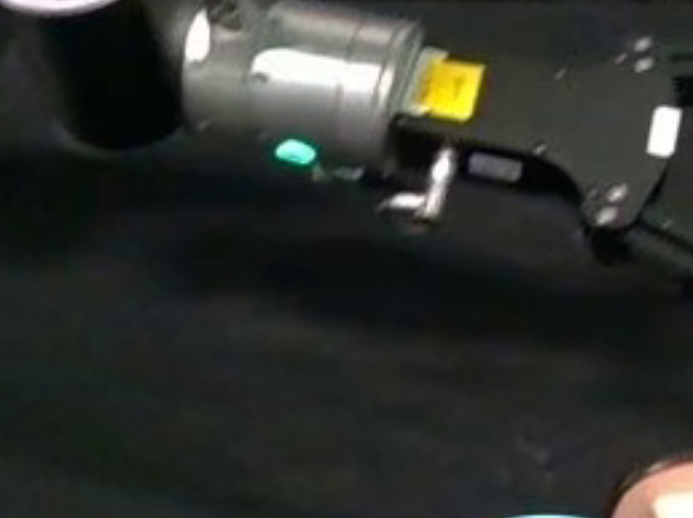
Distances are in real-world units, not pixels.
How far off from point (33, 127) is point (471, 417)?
0.350m

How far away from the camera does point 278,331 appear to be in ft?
1.624

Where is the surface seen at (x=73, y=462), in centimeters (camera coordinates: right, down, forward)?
(-10.5, 8.0, 43.3)

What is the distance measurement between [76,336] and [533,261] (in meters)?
0.220

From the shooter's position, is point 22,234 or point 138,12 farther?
point 22,234

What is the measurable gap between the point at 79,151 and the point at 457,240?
0.759 feet

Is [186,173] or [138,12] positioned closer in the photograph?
[138,12]

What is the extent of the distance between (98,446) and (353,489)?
105mm

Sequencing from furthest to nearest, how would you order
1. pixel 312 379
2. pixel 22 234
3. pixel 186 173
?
pixel 186 173 → pixel 22 234 → pixel 312 379

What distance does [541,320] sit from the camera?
493 millimetres

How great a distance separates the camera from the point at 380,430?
0.440 meters

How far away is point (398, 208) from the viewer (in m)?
0.366

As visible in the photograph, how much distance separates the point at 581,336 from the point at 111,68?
237 millimetres

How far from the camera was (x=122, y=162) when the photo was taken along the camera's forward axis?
62.0 centimetres

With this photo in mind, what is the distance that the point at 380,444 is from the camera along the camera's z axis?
0.434m

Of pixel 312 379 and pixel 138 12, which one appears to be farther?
pixel 312 379

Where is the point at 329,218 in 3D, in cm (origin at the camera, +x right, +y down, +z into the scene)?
(-0.8, -2.1, 56.9)

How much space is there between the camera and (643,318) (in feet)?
1.612

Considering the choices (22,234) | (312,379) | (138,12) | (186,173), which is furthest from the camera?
(186,173)

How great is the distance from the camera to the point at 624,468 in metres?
0.415

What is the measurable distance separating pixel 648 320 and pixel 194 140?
0.957ft

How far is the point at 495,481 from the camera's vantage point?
0.414 metres

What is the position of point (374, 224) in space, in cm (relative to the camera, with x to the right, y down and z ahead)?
(1.6, -1.8, 56.3)
